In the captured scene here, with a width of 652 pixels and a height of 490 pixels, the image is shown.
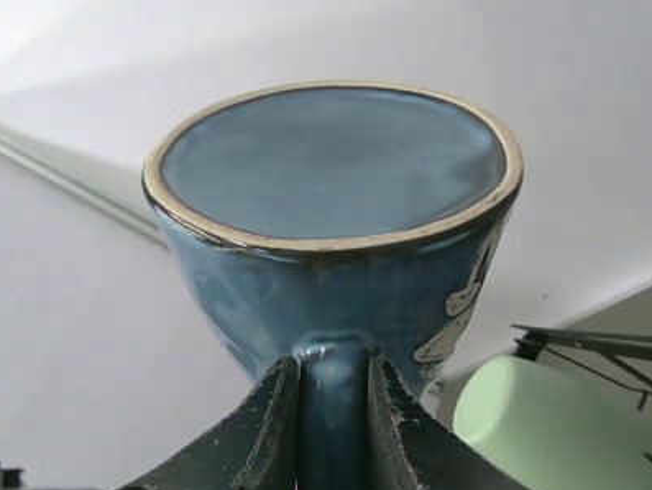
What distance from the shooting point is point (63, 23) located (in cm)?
80.4

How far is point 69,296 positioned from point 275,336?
899 mm

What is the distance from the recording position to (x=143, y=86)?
0.837m

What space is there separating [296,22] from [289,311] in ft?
1.941

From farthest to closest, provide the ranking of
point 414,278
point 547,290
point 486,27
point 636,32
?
point 547,290 → point 486,27 → point 636,32 → point 414,278

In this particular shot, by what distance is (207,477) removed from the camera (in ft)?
0.256

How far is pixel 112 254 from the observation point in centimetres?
101.8

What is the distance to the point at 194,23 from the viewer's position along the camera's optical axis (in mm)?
731

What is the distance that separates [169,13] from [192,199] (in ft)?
2.129

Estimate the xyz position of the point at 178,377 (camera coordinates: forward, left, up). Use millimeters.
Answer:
(979, 224, -202)

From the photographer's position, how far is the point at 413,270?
0.140m

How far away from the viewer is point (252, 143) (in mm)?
172

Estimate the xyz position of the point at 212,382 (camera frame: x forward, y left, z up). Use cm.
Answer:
(99.7, 17.5, -21.4)

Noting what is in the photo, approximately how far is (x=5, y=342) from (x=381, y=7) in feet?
2.218

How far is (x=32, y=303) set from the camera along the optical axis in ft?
3.079

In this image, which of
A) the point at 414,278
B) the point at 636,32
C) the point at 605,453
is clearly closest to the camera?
the point at 414,278

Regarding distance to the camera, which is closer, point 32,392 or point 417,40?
point 417,40

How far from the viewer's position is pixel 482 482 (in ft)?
0.249

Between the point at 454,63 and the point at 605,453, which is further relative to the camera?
the point at 454,63

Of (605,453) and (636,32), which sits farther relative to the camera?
(636,32)

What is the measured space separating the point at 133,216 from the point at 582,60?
28.17 inches

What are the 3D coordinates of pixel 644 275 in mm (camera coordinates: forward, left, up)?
(755, -383, -36)

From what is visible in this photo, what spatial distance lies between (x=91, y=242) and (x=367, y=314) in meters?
0.947
